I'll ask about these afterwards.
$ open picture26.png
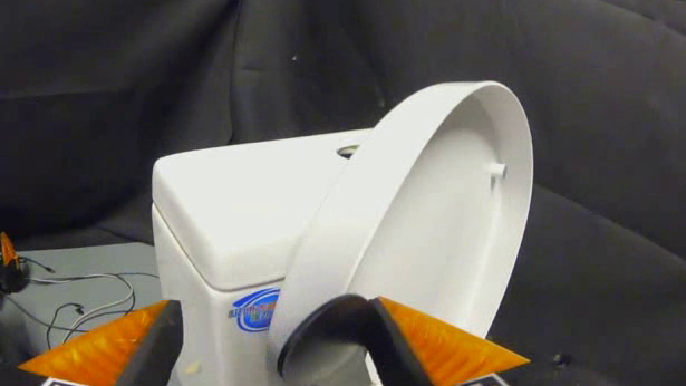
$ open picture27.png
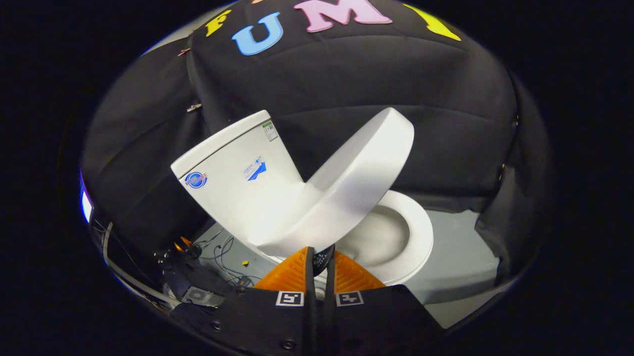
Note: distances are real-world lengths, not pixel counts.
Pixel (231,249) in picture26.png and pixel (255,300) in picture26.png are 0.04 meters apart.
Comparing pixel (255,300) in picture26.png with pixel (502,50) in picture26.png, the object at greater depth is pixel (502,50) in picture26.png.
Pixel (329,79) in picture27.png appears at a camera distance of 0.53 meters.
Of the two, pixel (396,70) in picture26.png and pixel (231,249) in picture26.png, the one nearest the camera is pixel (231,249) in picture26.png.
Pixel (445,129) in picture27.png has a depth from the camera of 0.45 meters.
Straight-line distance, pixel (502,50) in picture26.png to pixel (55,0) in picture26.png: 0.94 meters.
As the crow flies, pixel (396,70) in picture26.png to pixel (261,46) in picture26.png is 0.43 meters.
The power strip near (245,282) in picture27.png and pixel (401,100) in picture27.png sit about 1.18 meters from each other.
